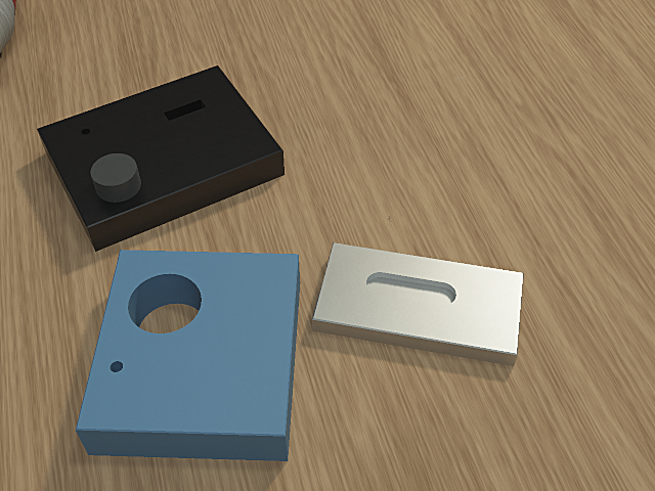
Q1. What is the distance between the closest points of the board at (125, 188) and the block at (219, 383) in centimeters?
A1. 2.2

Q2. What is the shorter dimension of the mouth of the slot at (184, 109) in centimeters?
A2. 0.6

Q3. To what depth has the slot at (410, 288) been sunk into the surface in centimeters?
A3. 0.4

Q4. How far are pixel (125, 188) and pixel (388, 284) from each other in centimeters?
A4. 12.2

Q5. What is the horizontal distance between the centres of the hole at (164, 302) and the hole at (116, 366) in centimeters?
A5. 3.2

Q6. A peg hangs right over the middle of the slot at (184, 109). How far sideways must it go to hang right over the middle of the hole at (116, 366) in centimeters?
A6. 14.7

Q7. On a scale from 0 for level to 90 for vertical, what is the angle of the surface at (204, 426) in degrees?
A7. 0

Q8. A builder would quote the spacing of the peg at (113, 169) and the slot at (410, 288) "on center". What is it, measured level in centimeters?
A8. 13.8

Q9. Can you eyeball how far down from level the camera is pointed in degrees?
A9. 51

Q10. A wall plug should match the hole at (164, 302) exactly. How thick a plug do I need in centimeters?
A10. 2.9

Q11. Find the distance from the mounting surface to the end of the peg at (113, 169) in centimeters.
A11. 1.1

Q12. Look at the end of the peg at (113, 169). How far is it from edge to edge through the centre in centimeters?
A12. 2.0

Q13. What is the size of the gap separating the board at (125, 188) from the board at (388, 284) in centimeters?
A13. 5.4

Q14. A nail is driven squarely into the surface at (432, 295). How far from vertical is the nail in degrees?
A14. 0

